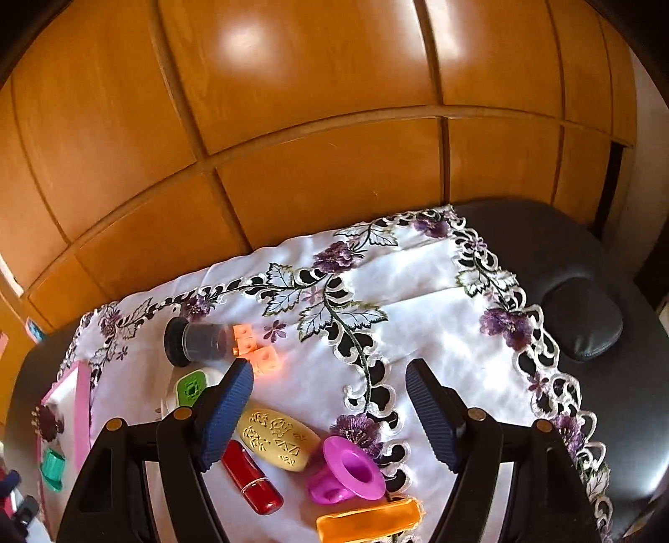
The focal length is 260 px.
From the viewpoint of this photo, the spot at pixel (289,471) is 17.2 centimeters away.
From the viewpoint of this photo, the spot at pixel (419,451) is 16.4 centimeters away.
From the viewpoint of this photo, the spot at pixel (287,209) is 41.7 centimeters away.
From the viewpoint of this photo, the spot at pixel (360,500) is 14.4 centimeters away.
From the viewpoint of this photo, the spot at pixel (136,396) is 24.1 centimeters away.
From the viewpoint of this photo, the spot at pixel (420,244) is 32.7 centimeters away.
